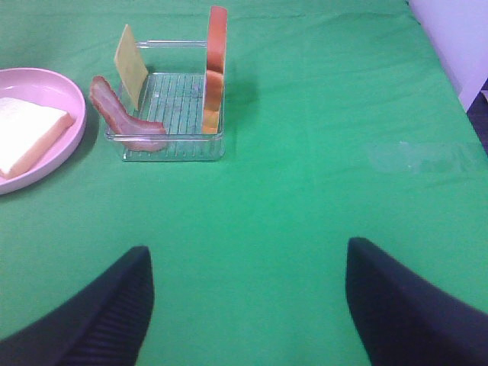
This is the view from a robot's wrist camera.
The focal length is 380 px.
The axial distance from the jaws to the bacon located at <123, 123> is 33.9cm.
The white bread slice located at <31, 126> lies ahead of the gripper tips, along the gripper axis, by 35.5cm.
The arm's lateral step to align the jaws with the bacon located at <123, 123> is 13.4cm to the left.
